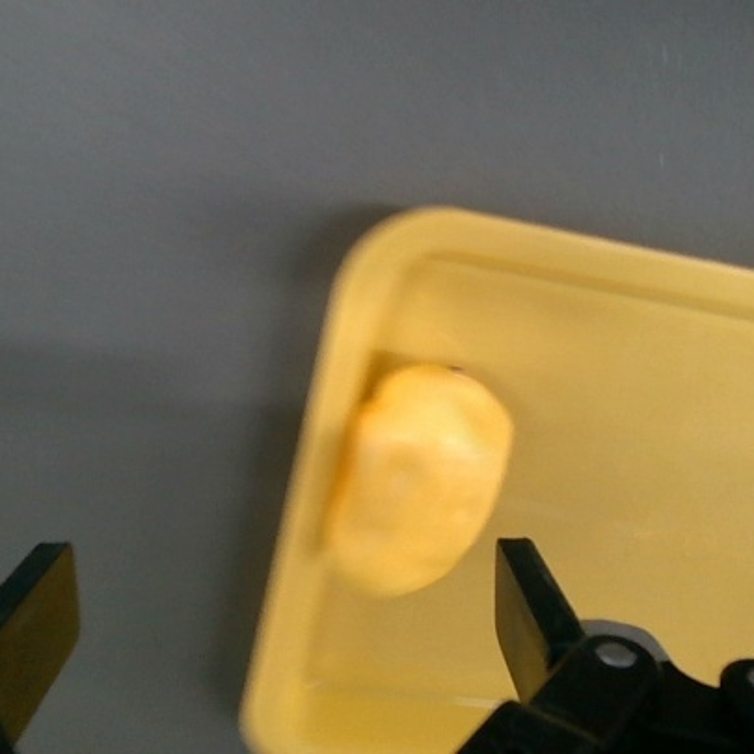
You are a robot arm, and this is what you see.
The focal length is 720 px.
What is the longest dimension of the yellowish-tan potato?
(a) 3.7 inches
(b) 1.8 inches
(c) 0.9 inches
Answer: a
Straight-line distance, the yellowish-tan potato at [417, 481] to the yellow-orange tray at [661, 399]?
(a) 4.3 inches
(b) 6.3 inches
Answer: a
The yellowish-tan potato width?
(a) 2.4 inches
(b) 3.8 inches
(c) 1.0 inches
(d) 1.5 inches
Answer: a
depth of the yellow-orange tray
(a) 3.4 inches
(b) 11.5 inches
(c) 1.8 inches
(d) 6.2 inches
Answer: b
